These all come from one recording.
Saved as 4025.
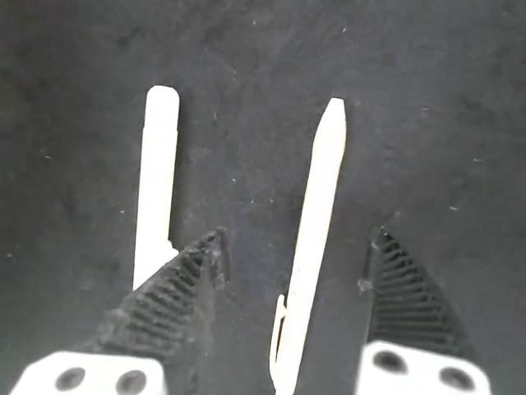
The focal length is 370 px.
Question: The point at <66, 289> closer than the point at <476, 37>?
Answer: No.

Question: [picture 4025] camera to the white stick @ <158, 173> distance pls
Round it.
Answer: Maybe 14 cm.

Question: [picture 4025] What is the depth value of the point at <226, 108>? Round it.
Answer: I'd estimate 15 cm.

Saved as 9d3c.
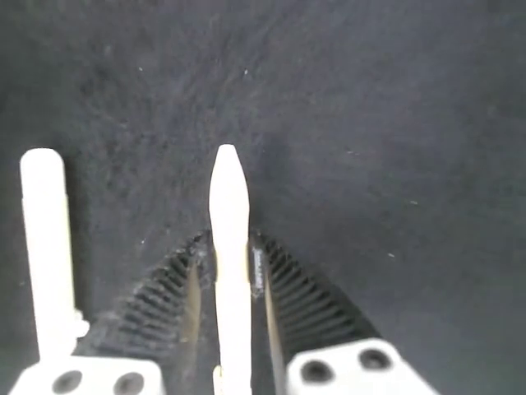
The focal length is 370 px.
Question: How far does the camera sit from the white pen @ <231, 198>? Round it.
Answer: Somewhere near 12 cm.

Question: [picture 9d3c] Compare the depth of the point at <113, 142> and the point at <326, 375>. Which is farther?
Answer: The point at <113, 142> is the farther one.

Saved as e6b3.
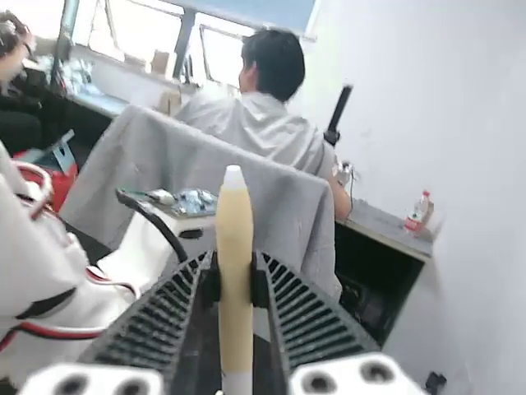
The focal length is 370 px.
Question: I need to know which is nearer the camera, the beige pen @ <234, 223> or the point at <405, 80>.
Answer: I'd say the beige pen @ <234, 223>.

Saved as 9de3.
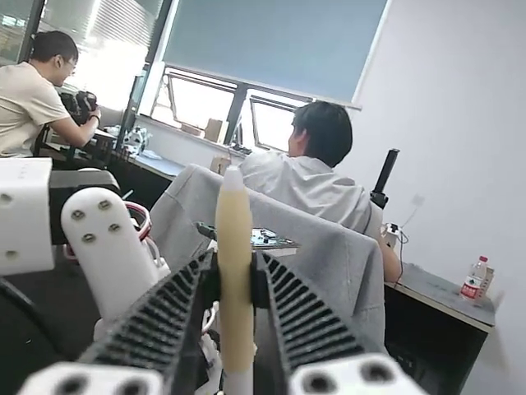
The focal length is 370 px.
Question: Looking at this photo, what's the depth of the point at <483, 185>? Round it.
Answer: Depth: 166 cm.

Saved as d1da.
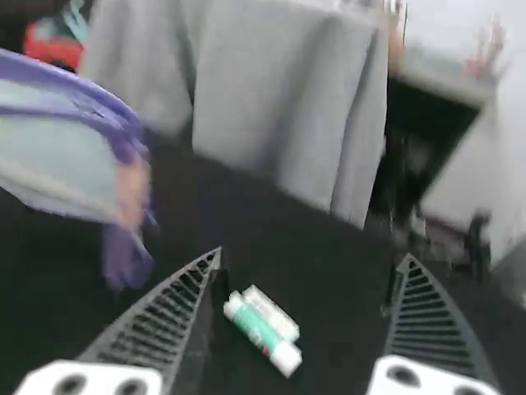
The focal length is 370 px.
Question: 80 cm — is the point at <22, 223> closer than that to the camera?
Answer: Yes.

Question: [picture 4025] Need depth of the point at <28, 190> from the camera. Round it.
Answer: The point at <28, 190> sits about 15 cm away.

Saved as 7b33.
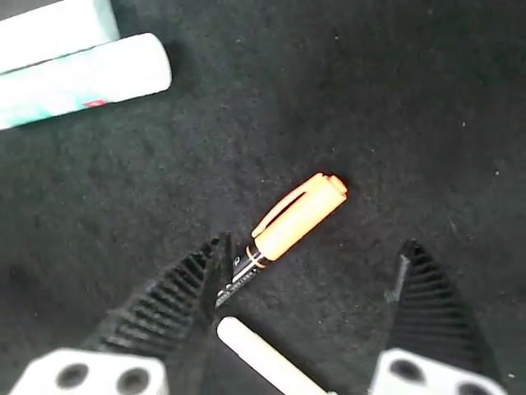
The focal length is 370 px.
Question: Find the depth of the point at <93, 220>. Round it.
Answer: That's 18 cm.

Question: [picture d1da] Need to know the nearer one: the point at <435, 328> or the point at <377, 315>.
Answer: The point at <435, 328> is the nearer one.

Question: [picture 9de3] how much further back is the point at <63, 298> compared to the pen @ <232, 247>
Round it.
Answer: Just about 43 cm.

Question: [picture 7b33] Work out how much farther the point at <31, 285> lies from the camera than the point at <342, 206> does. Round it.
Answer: Roughly 5 cm farther from the camera.

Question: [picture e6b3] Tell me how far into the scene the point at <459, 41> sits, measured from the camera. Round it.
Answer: Somewhere near 166 cm.

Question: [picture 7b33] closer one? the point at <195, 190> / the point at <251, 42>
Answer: I'd say the point at <251, 42>.

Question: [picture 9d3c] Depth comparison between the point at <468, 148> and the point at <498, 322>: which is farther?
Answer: That would be the point at <498, 322>.

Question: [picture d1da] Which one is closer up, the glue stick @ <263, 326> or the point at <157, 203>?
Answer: The glue stick @ <263, 326> is the nearer one.

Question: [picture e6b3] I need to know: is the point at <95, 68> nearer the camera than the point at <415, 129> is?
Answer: No.

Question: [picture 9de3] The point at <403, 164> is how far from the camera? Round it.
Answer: Estimated at 185 cm.

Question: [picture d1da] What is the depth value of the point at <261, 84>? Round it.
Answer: Somewhere near 57 cm.

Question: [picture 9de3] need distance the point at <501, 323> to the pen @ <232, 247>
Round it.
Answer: They're about 181 cm apart.

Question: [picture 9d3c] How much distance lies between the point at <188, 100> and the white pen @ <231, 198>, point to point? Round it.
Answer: approx 3 cm

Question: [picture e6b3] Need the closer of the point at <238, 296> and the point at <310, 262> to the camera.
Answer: The point at <238, 296>.

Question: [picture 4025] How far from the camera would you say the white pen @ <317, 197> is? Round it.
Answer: 15 cm.

